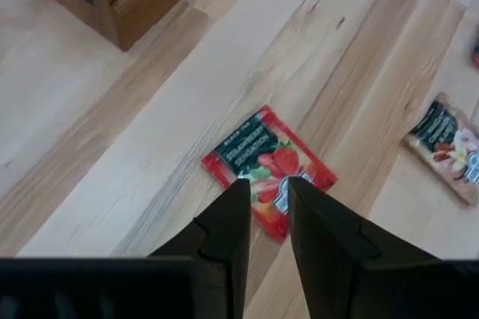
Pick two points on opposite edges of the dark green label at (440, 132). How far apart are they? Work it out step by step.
Actual span ≈ 2.9 cm
Endpoints: (424, 117), (452, 142)
Span in pixels = sqrt((452 - 424)^2 + (142 - 117)^2) = 38 px
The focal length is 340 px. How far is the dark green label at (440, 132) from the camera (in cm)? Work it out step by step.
Depth = focal length * actual span / span in pixels = 340 * 2.9 / 38 = 25.9 cm
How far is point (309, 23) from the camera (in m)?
0.283
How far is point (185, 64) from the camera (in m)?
0.251
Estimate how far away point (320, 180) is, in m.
0.240
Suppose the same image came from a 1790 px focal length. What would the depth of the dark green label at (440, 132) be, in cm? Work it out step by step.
Depth = focal length * actual span / span in pixels = 1790 * 2.9 / 38 = 136.6 cm
